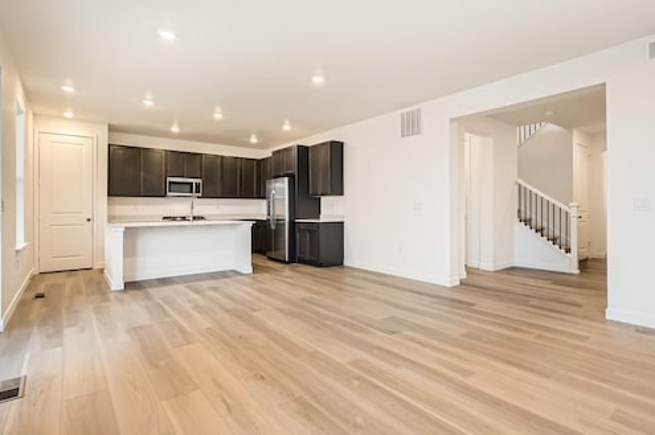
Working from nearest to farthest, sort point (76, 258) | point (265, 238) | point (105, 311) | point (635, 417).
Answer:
point (635, 417) < point (105, 311) < point (76, 258) < point (265, 238)

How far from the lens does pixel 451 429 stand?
170 centimetres

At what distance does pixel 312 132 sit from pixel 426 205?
9.94ft

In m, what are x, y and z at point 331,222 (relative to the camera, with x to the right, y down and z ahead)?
(0.08, 0.09, 6.39)

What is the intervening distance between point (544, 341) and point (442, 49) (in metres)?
2.71

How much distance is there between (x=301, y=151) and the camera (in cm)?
691

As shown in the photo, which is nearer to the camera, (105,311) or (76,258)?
(105,311)

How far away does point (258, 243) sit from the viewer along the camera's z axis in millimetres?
8206

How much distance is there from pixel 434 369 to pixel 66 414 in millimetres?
2129

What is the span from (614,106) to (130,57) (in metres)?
4.76

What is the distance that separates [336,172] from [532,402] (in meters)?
5.00

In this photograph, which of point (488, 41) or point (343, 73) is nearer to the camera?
point (488, 41)

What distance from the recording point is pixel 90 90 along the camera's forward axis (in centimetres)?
442

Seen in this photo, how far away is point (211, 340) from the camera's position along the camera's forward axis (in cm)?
283

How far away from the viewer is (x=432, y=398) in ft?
6.44

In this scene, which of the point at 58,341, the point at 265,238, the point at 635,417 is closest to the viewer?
the point at 635,417

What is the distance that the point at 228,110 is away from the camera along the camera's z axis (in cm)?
530

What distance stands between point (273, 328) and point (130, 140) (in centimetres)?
590

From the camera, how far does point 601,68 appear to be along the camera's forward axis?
3.28 meters

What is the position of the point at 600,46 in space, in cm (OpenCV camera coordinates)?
(255, -160, 316)

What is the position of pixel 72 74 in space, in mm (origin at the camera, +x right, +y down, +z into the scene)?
(-2928, -1646, 3904)

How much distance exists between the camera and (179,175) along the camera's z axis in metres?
7.35

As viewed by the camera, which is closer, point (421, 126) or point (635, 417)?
point (635, 417)
